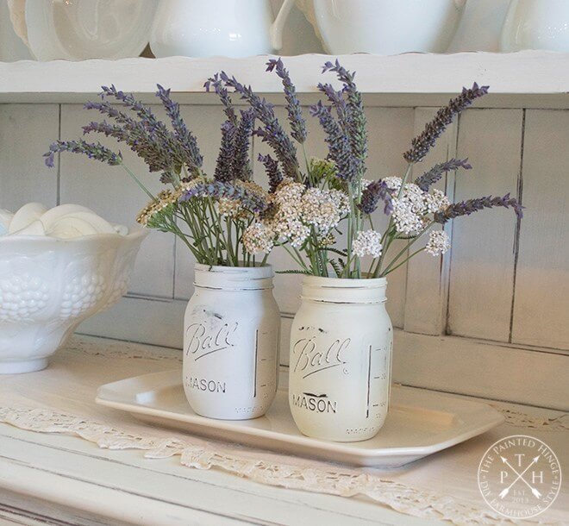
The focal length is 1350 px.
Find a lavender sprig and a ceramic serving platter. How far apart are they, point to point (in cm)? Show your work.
Lavender sprig: pixel (269, 127), depth ≈ 104.5 cm
Ceramic serving platter: pixel (279, 428), depth ≈ 110.8 cm
Offset in the image plane ≈ 24.2 cm
Depth offset = 110.8 − 104.5 = 6.3 cm
Distance = √(offset in the image plane² + depth offset²) = √(24.2² + 6.3²) = 25.0 cm
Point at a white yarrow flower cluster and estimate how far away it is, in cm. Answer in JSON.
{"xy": [298, 215], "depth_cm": 104.1}
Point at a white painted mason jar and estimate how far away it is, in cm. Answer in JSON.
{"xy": [340, 359], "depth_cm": 104.8}
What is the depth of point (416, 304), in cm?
131.7
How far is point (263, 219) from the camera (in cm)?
107.0
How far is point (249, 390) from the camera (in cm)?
111.8
